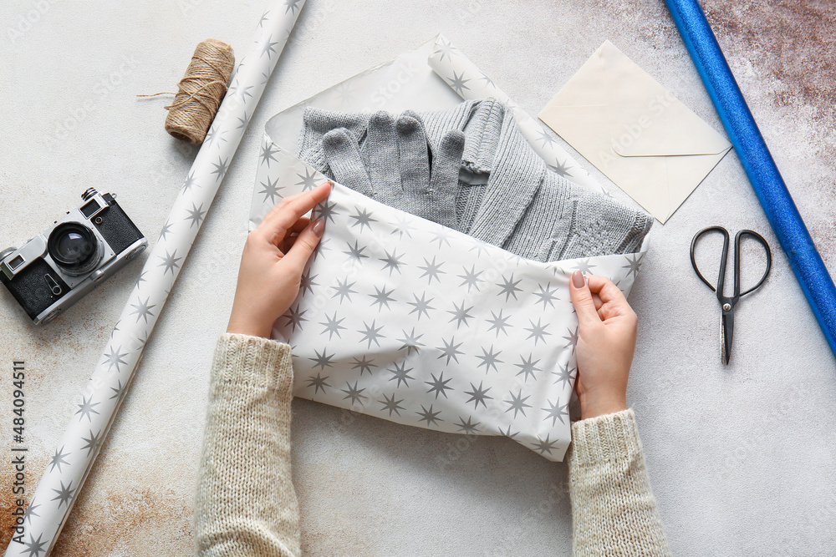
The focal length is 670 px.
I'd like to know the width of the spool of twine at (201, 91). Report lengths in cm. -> 4.8cm.
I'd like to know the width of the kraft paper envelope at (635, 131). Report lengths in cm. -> 11.0cm.
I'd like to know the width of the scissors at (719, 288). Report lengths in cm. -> 6.6cm.
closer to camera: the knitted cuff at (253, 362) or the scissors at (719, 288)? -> The knitted cuff.
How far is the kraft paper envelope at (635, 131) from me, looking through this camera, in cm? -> 71.0cm.
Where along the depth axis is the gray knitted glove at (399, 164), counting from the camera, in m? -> 0.652m.
